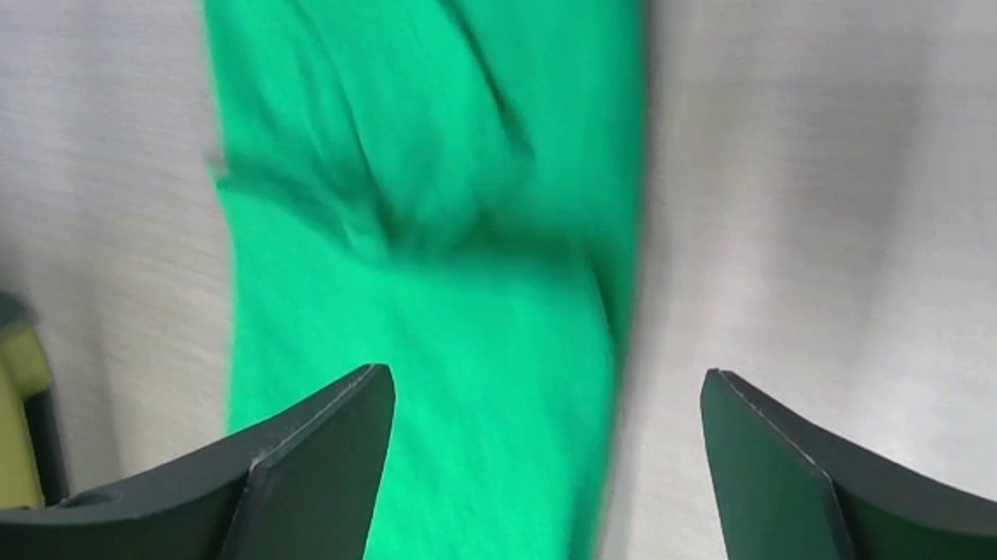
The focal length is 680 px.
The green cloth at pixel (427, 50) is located 14.3 centimeters from the end effector's fingertips.
